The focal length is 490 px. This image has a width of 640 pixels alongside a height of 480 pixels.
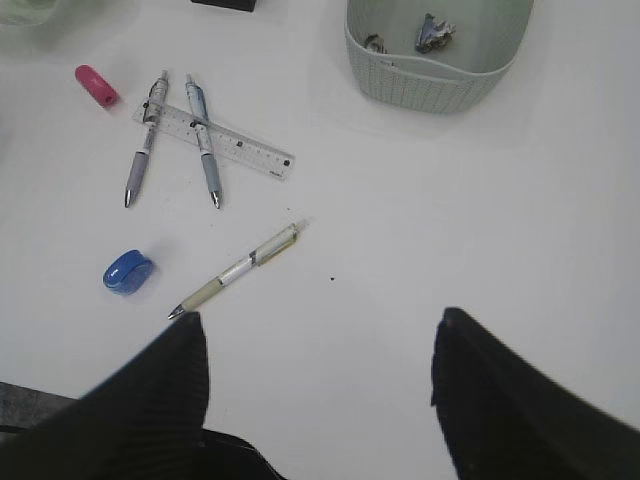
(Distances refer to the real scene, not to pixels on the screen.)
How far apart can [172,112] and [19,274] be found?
0.211 metres

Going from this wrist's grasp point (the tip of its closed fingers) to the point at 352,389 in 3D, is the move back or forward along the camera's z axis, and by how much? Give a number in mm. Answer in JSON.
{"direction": "forward", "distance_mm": 305}

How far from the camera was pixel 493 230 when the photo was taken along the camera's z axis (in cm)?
46.0

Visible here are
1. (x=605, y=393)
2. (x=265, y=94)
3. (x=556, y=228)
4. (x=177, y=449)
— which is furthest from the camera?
(x=265, y=94)

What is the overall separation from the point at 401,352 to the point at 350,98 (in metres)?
0.255

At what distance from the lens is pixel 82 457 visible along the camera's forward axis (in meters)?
0.064

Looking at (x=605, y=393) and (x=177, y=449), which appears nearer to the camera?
(x=177, y=449)

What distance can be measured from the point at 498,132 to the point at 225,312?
0.316 metres

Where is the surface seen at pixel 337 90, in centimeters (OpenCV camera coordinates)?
(1.6, -13.4, 50.6)

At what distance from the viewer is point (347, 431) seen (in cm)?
41.7

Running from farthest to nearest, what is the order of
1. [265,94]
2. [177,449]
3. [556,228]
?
[265,94] > [556,228] > [177,449]

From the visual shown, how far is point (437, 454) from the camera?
16.15 inches

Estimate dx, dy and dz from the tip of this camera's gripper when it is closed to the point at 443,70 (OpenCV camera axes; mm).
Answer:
(100, -148, 282)

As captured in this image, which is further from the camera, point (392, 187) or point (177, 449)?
point (392, 187)

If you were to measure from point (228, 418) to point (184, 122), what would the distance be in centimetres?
28.5

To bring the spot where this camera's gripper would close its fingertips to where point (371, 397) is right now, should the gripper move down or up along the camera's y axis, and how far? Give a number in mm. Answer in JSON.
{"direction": "down", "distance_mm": 127}

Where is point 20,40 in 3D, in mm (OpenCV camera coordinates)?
(-327, -196, 536)

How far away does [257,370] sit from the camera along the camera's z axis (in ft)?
1.421

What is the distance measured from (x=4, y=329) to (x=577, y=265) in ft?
1.720

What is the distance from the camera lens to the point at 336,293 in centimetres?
44.9

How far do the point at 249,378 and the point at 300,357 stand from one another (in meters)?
0.048

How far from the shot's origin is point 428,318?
0.440 m

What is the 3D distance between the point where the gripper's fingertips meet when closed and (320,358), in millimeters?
328

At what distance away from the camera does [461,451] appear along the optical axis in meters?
0.101

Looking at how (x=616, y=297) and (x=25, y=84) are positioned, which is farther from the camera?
(x=25, y=84)

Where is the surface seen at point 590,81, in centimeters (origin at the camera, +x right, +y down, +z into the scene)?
(27.0, -14.0, 49.9)

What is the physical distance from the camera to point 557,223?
460mm
